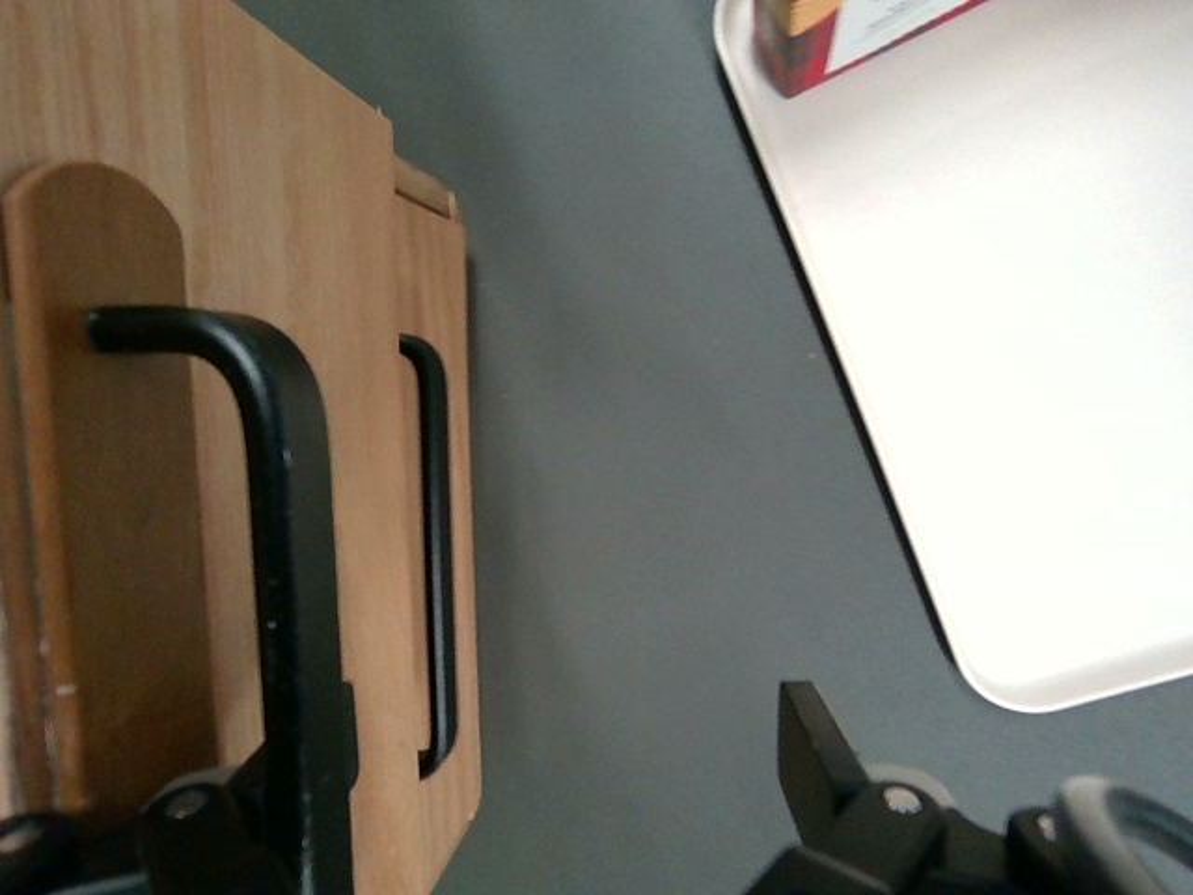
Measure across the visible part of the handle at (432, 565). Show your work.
Physical size ≈ 15.7 cm
Opposite edges: (422, 339), (442, 764)
Size in the image = sqrt((442 - 422)^2 + (764 - 339)^2) = 425 px
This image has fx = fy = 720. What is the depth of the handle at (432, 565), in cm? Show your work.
Distance = focal length * physical size / size in the image = 720 * 15.7 / 425 = 26.6 cm
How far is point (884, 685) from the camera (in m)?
0.366
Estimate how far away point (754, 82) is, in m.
0.339
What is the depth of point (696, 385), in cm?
36.5
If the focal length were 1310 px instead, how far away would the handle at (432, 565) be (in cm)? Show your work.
Distance = focal length * physical size / size in the image = 1310 * 15.7 / 425 = 48.4 cm
